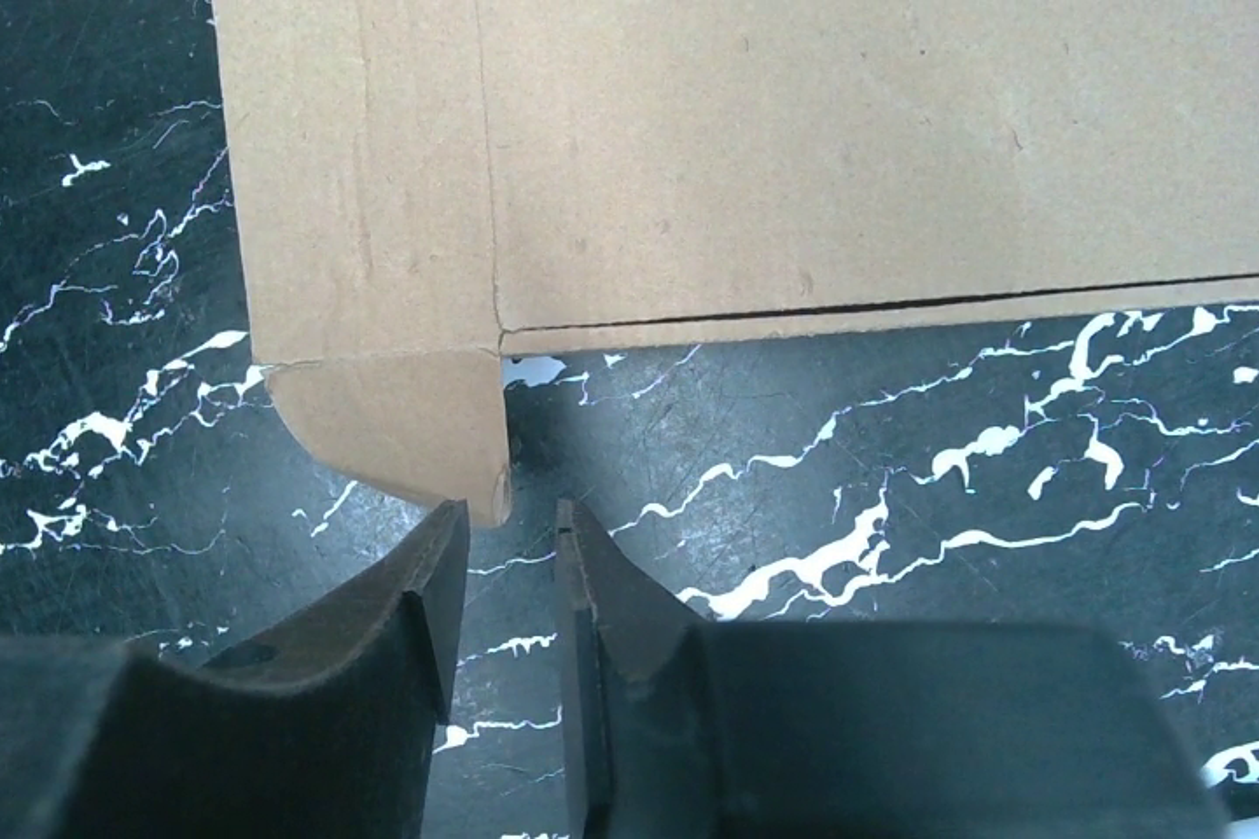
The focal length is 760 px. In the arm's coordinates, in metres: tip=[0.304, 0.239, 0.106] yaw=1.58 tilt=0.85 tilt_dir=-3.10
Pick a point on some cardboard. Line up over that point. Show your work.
Cardboard: pixel (548, 175)
Where the gripper would land: (526, 476)
Error right in the picture ~ 0.008 m
Error up in the picture ~ 0.079 m
Picture right, in the arm's axes = (cos(yaw), sin(yaw)) = (cos(1.58), sin(1.58)) = (-0.009, 1.000)
Picture up, in the arm's axes = (-sin(yaw), cos(yaw)) = (-1.000, -0.009)
Move = error right * picture right + error up * picture up = 0.008 * (-0.009, 1.000) + 0.079 * (-1.000, -0.009) = (-0.079, 0.007) m
Goal = tip + move = (0.304, 0.239) + (-0.079, 0.007) = (0.225, 0.246) m
Length of the move = sqrt((-0.079)**2 + 0.007**2) = 0.079 m
Lined up already (within 0.02 m)? 0.079 >= 0.02, so no
